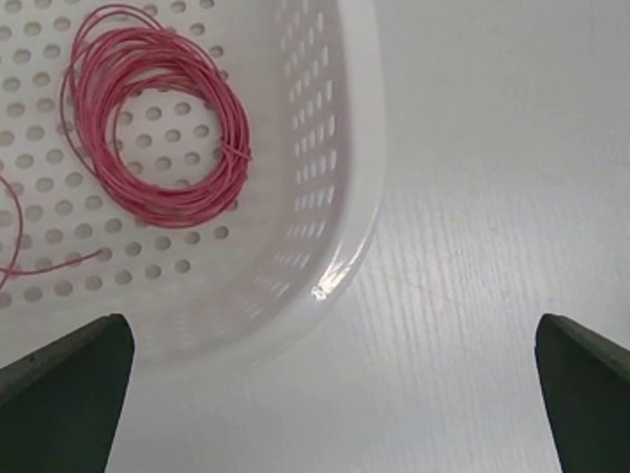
1. Suppose the tight pink coil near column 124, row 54 gets flicked horizontally so it crosses the whole picture before leaving. Does it go left or right?
Right.
2. If I widen the canvas only on the side opposite where the tight pink coil lies relative to the gripper, do I extend the left or right edge?
Right.
